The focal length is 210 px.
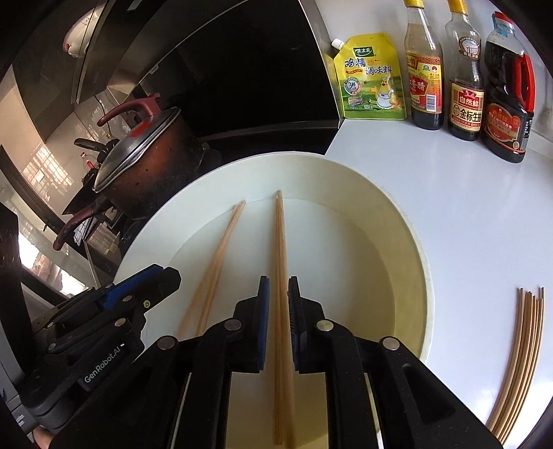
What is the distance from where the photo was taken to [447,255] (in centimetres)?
15.8

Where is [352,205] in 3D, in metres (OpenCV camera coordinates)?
(0.064, -0.026, 0.176)

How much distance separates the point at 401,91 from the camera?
265 mm

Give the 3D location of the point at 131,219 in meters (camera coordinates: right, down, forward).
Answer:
(-0.256, -0.028, 0.307)

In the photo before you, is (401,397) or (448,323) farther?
(448,323)

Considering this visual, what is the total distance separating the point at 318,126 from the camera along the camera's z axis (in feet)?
1.205

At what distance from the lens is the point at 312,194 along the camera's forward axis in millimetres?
213

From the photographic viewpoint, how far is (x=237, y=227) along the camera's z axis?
24.1 cm

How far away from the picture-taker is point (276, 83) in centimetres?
32.9

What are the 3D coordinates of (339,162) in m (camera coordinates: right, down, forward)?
(0.049, -0.059, 0.158)

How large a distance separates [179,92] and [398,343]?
64.8cm

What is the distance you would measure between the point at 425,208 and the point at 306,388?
0.704 ft

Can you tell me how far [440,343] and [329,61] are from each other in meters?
0.426

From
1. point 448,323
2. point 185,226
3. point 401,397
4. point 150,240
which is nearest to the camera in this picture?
point 401,397

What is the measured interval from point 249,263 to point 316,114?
12.51 inches

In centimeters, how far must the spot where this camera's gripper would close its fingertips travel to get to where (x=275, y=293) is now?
4.9

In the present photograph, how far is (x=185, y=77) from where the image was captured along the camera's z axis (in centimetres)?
38.1

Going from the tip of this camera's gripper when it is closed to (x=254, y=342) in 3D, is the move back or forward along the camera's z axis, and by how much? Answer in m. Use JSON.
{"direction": "back", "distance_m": 0.058}

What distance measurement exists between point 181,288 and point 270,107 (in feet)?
1.244

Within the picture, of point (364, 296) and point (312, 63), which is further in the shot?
point (312, 63)

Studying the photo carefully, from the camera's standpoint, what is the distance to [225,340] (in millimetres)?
68

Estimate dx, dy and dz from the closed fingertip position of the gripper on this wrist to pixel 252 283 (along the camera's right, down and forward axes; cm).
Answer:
(-2.4, 0.7, 6.3)

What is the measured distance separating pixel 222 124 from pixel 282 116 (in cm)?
18.2

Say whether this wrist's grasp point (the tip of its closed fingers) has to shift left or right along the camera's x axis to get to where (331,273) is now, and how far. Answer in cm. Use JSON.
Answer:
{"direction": "right", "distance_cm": 4.4}

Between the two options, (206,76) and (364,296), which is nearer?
(364,296)

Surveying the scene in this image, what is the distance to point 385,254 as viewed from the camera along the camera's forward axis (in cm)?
15.1

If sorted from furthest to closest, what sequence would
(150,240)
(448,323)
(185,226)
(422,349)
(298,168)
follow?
(185,226) > (150,240) > (298,168) > (448,323) > (422,349)
